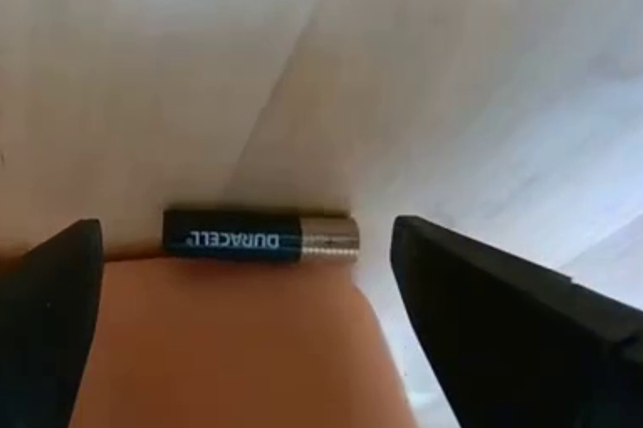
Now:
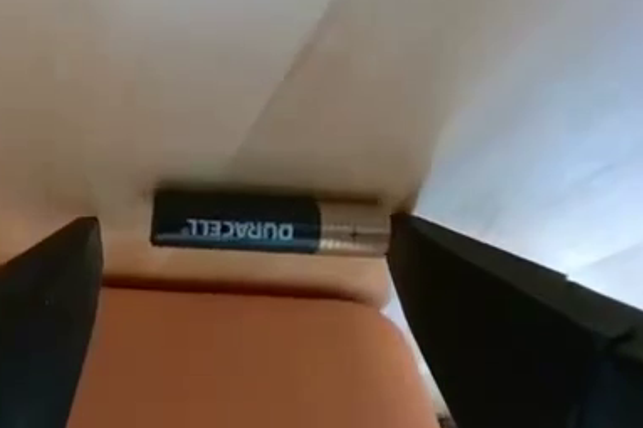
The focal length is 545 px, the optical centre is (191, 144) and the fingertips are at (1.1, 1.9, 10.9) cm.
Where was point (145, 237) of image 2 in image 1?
[155, 249]
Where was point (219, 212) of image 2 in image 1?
[217, 225]
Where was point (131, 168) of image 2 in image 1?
[144, 184]
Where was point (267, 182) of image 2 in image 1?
[259, 196]
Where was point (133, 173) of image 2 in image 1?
[146, 189]
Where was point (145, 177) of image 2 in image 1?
[156, 193]
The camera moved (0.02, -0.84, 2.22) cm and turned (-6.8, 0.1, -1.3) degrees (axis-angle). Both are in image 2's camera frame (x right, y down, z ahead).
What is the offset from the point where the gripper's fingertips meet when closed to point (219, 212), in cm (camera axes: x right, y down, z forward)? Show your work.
Same point in image 1: (217, 225)
Lens distortion: small
Corrected for the turn = (217, 225) rotated by (6.8, -0.1, 1.3) degrees = (215, 160)
Parallax in y = 160 - 212 = -52 px
Pixels from centre = 160 - 144 = 16 px
Depth = (focal length * move down - pixels from centre * move ahead) / parallax = (545 * (-0.84) - 16 * 2.22) / (-52) = (-457.8 - 35.52) / (-52) = -493.32 / (-52) = 9.5 cm
Right of the camera = (x - centre x) * depth / focal length = (219 - 191) * 9.5 / 545 = 0.5 cm
Down from the camera = (y - centre y) * depth / focal length = (212 - 144) * 9.5 / 545 = 1.2 cm
From the fingertips = (right, down, depth) - fingertips = (0.5, 1.2, 9.5) - (1.1, 1.9, 10.9) = (-0.6, -0.7, -1.4) cm
Between the fingers? maybe
